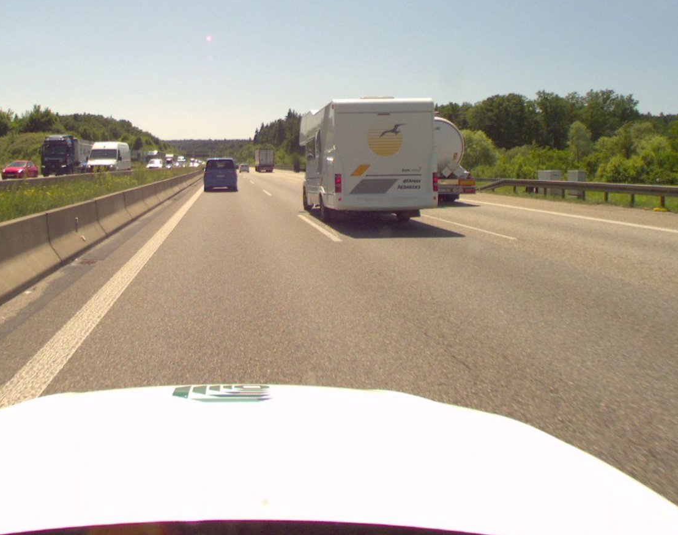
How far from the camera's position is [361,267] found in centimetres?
884

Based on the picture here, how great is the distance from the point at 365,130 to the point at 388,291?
5.81m

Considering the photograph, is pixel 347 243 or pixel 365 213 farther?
pixel 365 213

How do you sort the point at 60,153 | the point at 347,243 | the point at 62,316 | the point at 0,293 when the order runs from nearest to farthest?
the point at 62,316 < the point at 0,293 < the point at 347,243 < the point at 60,153

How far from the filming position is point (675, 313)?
671 centimetres

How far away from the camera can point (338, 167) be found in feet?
43.0

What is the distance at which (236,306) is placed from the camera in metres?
6.29

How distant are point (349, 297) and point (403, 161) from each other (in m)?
6.16

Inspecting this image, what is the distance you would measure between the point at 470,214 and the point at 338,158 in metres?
5.86

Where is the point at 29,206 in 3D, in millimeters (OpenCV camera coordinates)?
(-4776, -850, 8426)

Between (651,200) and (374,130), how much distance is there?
15178 mm

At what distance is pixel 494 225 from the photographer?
46.8 ft

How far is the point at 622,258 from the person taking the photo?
33.1 ft

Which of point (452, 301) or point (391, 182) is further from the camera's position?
point (391, 182)

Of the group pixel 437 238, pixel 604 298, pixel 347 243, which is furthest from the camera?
pixel 437 238

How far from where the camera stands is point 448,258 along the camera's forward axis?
381 inches

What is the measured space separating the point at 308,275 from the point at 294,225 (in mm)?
6197

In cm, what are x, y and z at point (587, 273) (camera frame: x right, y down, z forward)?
(309, 0, 871)

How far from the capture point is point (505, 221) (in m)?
15.7

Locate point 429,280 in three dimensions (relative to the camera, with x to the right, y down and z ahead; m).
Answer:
(1.04, 0.12, 7.98)

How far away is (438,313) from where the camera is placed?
20.8ft

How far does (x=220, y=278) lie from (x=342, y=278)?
62.1 inches
